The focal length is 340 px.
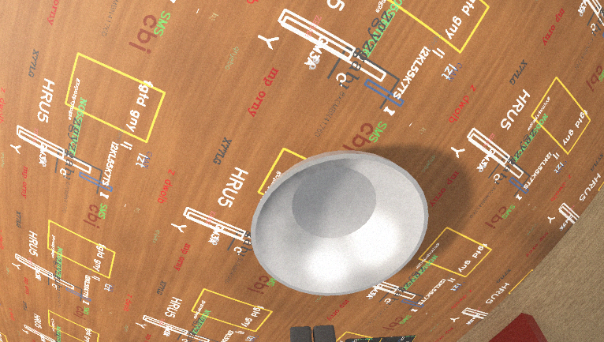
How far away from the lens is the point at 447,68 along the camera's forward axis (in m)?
0.210

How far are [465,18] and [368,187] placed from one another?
137 millimetres

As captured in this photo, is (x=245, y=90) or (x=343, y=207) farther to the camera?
(x=343, y=207)

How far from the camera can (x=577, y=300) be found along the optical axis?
1759 mm

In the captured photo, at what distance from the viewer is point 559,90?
0.720 ft

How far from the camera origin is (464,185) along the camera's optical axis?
25.6 cm

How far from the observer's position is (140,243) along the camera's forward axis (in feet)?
0.867

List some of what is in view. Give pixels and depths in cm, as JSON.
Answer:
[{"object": "bowl", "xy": [339, 223], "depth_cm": 26.0}]

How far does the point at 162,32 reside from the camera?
7.40 inches

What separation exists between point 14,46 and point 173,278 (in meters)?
0.235

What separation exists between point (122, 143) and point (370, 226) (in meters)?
0.194

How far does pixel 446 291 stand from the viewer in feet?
1.045

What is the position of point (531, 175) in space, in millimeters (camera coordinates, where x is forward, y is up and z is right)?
(257, -4, 202)

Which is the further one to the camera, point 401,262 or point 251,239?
point 401,262

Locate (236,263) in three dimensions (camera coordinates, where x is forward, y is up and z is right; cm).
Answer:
(27.9, -7.8, -5.5)

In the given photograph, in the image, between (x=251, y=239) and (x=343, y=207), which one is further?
(x=343, y=207)

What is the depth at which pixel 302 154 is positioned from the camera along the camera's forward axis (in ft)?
0.769
